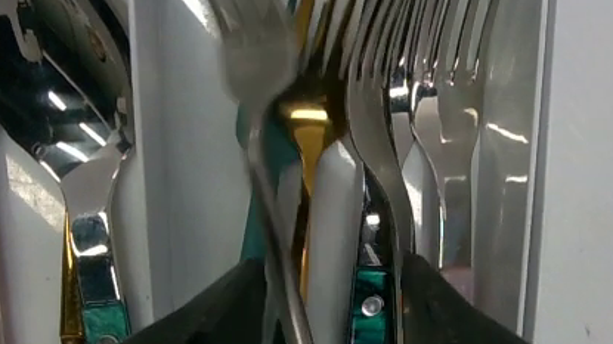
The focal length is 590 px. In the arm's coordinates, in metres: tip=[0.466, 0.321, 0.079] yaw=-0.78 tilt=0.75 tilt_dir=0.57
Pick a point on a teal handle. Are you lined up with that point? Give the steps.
Teal handle: at (374, 291)
Going straight down, the gripper lands at: (314, 239)
Offset right in the picture ≈ 0.018 m
Offset up in the picture ≈ -0.016 m
Picture right, in the arm's axes = (cos(yaw), sin(yaw)) = (cos(-0.78), sin(-0.78)) = (0.711, -0.703)
Picture up, in the arm's axes = (-sin(yaw), cos(yaw)) = (0.703, 0.711)
Move = offset right × picture right + offset up × picture up = 0.018 × (0.711, -0.703) + (-0.016) × (0.703, 0.711) = (0.002, -0.024) m
Goal = tip + move = (0.466, 0.321) + (0.002, -0.024) = (0.468, 0.297) m
Length of the move = √(0.002² + (-0.024)²) = 0.024 m
Lined up (within 0.02 m)? 0.024 ≥ 0.02, so no
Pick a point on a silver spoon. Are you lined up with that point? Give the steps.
Silver spoon: at (49, 37)
Going straight down, the gripper lands at: (314, 239)
Offset right in the picture ≈ -0.066 m
Offset up in the picture ≈ 0.058 m
Picture right, in the arm's axes = (cos(yaw), sin(yaw)) = (cos(-0.78), sin(-0.78)) = (0.711, -0.703)
Picture up, in the arm's axes = (-sin(yaw), cos(yaw)) = (0.703, 0.711)
Move = offset right × picture right + offset up × picture up = -0.066 × (0.711, -0.703) + 0.058 × (0.703, 0.711) = (-0.006, 0.088) m
Goal = tip + move = (0.466, 0.321) + (-0.006, 0.088) = (0.460, 0.409) m
Length of the move = √((-0.006)² + 0.088²) = 0.088 m
Lined up (within 0.02 m)? 0.088 ≥ 0.02, so no
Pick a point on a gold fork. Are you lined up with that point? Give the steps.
Gold fork: at (312, 107)
Going straight down, the gripper lands at: (314, 239)
Offset right in the picture ≈ -0.001 m
Offset up in the picture ≈ 0.041 m
Picture right, in the arm's axes = (cos(yaw), sin(yaw)) = (cos(-0.78), sin(-0.78)) = (0.711, -0.703)
Picture up, in the arm's axes = (-sin(yaw), cos(yaw)) = (0.703, 0.711)
Move = offset right × picture right + offset up × picture up = -0.001 × (0.711, -0.703) + 0.041 × (0.703, 0.711) = (0.028, 0.030) m
Goal = tip + move = (0.466, 0.321) + (0.028, 0.030) = (0.494, 0.351) m
Length of the move = √(0.028² + 0.030²) = 0.041 m
Lined up (within 0.02 m)? 0.041 ≥ 0.02, so no
